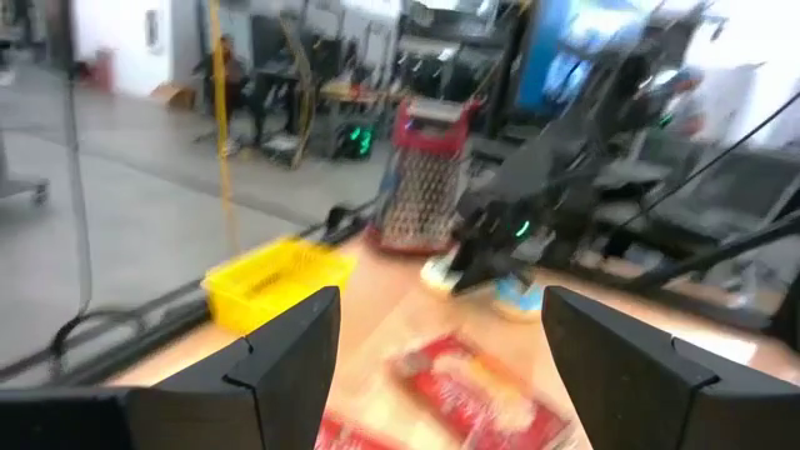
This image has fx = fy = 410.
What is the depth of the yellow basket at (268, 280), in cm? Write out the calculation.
True span ≈ 16.5 cm
Edges: (210, 310), (335, 252)
Span in pixels = √((335 − 210)² + (310 − 252)²) = 138 px
Depth = focal length × true span ÷ span in pixels = 410 × 16.5 ÷ 138 = 49.0 cm
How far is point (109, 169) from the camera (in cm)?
318.6
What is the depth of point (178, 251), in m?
2.222
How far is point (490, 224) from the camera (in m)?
0.539
